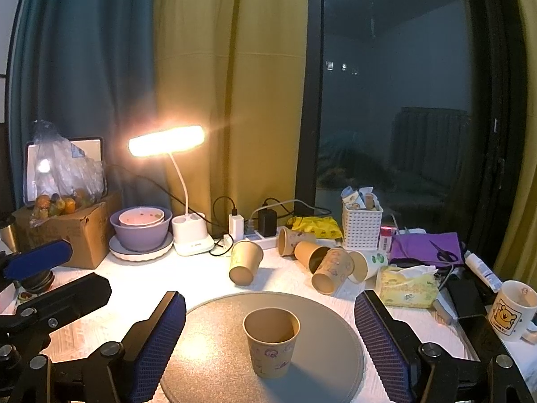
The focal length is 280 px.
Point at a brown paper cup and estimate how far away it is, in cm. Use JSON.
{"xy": [338, 265], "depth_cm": 53.9}
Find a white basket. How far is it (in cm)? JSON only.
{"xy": [360, 224], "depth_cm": 69.4}
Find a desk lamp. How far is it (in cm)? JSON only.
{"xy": [192, 238], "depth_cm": 71.1}
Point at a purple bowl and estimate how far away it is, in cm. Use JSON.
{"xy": [137, 238], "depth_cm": 61.0}
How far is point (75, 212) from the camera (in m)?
0.533
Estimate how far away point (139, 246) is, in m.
0.624
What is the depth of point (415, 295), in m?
0.462
